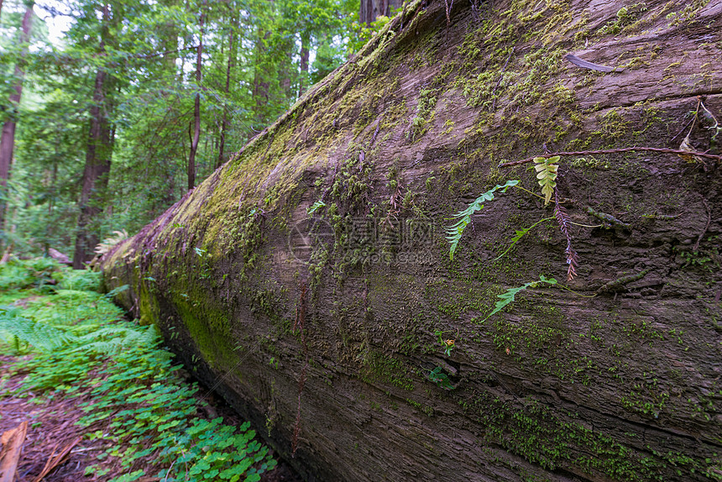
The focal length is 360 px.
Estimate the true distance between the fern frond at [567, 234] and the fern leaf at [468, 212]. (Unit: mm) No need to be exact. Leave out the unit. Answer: 193
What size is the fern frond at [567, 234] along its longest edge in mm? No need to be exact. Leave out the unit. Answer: 182
